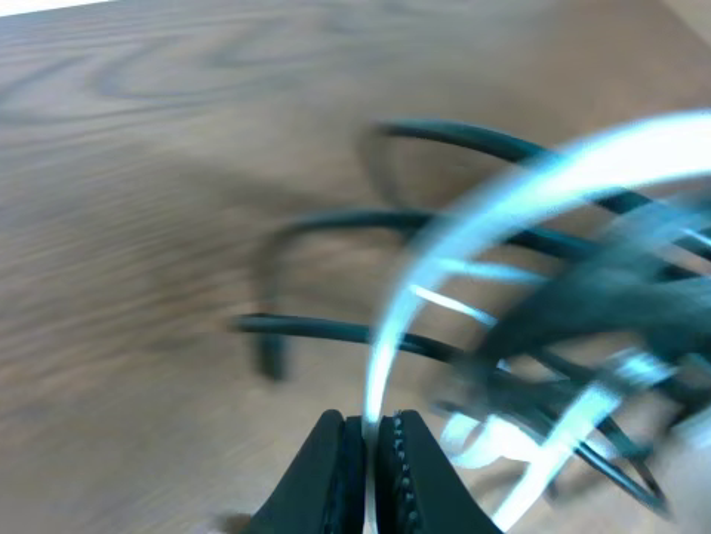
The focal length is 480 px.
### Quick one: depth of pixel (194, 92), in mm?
442 millimeters

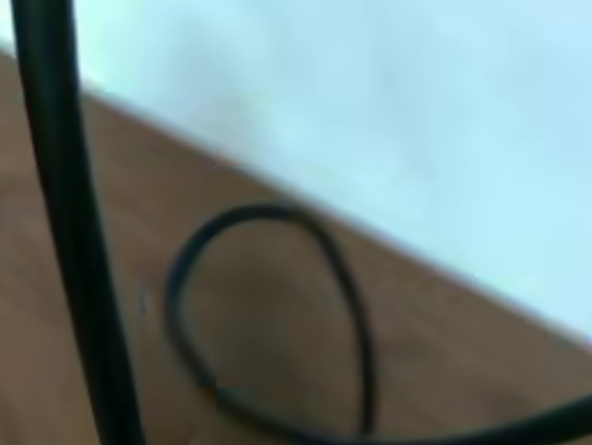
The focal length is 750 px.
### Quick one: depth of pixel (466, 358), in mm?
497 millimeters

